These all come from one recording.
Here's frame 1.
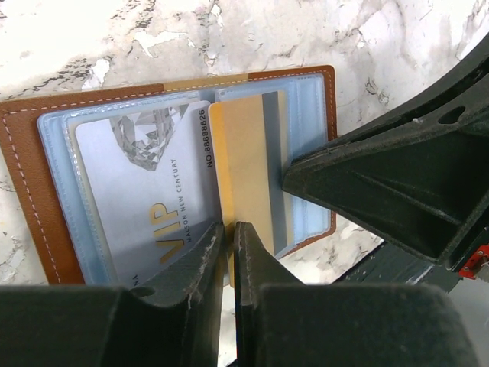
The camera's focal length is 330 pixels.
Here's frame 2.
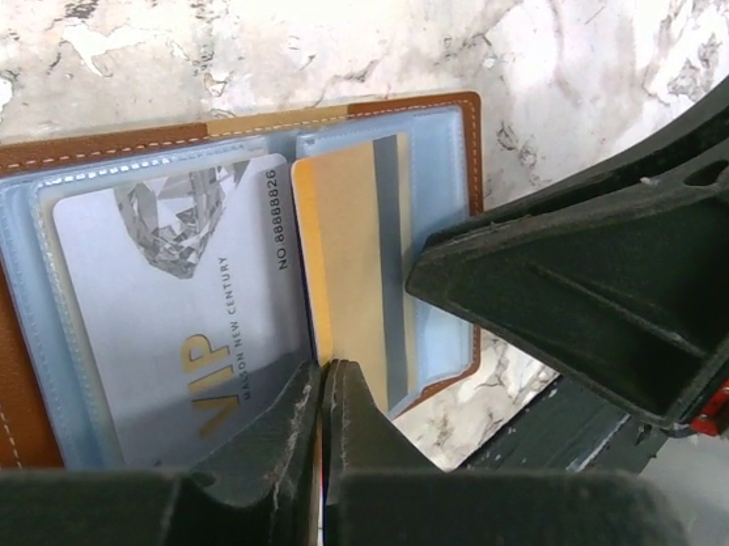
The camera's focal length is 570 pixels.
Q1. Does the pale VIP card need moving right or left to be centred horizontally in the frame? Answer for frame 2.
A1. right

